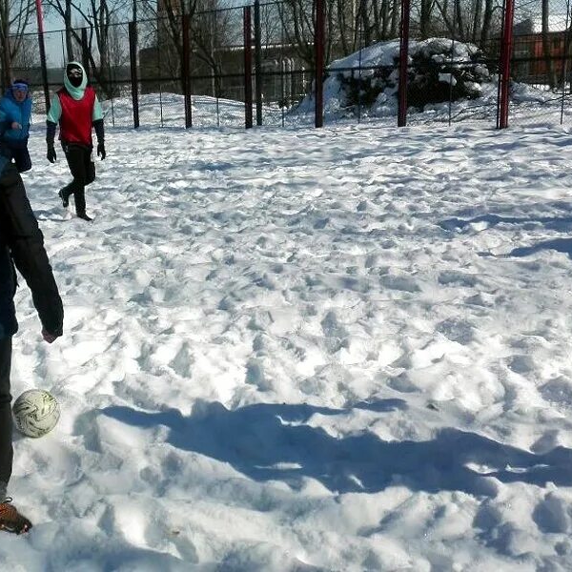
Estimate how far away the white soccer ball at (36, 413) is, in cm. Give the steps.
Edges: (36, 388), (36, 438)
Real size ≈ 23.5 cm
Size in the image = 438 - 388 = 50 px
Focal length ≈ 720 px
Depth = focal length · real size / size in the image = 720 · 23.5 / 50 = 338.4 cm
